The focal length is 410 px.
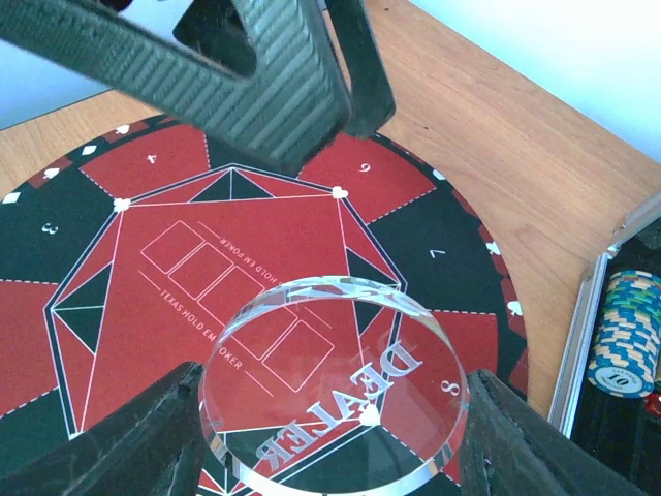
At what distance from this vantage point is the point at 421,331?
0.091m

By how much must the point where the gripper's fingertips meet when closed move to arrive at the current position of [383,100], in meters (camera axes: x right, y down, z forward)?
(0.015, -0.077, 0.027)

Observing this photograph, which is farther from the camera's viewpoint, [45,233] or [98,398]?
[45,233]

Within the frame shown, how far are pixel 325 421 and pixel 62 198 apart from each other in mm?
397

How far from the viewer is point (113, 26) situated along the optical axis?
0.205 ft

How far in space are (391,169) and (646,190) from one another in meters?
0.269

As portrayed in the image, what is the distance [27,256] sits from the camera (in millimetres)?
348

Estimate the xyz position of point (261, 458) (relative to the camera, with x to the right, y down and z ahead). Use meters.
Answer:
(-0.015, 0.047, 0.089)

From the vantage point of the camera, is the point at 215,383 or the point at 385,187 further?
the point at 385,187

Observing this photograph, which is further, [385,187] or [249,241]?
[385,187]

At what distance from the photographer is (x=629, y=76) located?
1.433 ft

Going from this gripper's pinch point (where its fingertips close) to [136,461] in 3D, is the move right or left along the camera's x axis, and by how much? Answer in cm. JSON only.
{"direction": "left", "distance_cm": 3.3}

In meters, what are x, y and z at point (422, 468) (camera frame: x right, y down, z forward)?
(0.021, 0.049, 0.089)

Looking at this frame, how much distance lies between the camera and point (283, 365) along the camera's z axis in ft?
0.289

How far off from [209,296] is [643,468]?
1.098ft

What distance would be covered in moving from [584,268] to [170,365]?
36.6 centimetres

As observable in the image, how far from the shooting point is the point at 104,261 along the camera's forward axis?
13.75 inches

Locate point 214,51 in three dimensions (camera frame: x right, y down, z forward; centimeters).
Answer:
(-3.9, -6.5, 13.3)

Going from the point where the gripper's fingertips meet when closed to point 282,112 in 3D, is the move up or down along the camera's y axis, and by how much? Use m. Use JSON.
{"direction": "up", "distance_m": 0.054}

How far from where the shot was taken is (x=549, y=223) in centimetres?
39.3

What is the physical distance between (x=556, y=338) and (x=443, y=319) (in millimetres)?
94

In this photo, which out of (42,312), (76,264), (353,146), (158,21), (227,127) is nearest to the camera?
(227,127)

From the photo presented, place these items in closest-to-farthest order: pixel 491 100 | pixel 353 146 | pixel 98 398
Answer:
pixel 98 398
pixel 353 146
pixel 491 100

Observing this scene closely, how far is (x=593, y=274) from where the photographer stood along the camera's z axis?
337mm

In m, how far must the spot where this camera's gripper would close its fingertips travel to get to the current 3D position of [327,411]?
0.007

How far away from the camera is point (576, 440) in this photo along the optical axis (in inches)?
11.08

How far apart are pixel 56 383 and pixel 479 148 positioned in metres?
0.448
